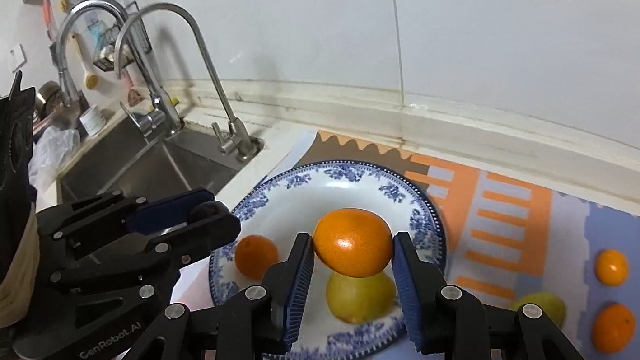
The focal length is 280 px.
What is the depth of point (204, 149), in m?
0.444
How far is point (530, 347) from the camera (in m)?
0.049
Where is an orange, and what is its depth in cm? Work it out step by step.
Position in the image: (352, 240)
Edge pixels: (352, 208), (352, 277)
Size in the image = 277 − 208 = 69 px
Real size ≈ 3.0 cm
Depth = focal length × real size ÷ size in the image = 280 × 3.0 ÷ 69 = 12.2 cm
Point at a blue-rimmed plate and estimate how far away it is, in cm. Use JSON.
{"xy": [289, 204], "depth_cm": 28.7}
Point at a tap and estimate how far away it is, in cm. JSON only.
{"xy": [236, 138], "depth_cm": 37.8}
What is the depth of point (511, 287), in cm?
18.5
